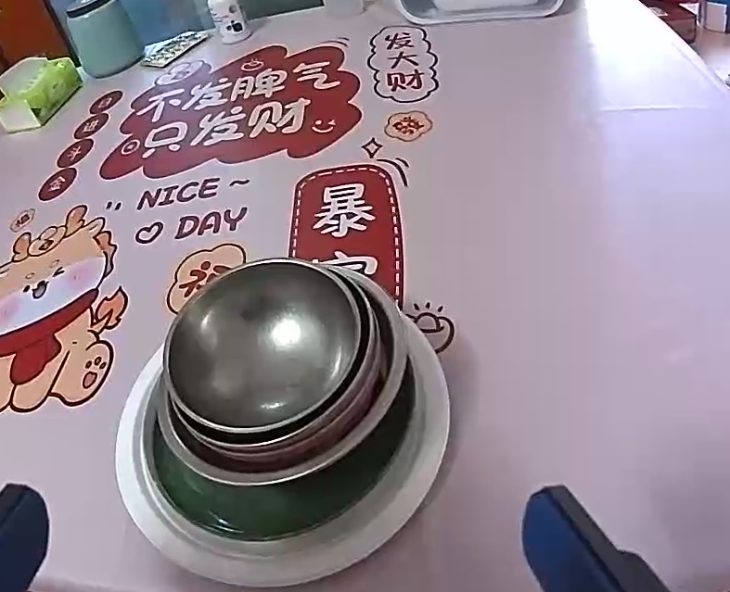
Report the depth value at the spot at pixel 626,383.

About 359 mm.

What is the distance between the spot at pixel 224,311 and the spot at pixel 646,21, measured point to point?

About 755 mm, straight-line.

For this image, determine the depth of the spot at pixel 224,311.

About 318 mm.

Find the depth of the spot at pixel 68,98.

It's roughly 820 mm from the lens.

In this picture, how far from the camera is the spot at pixel 575,301?

It's about 409 mm away.

The spot at pixel 646,21 and the spot at pixel 531,462: which one is nearer to the camera?

Pretty sure it's the spot at pixel 531,462.

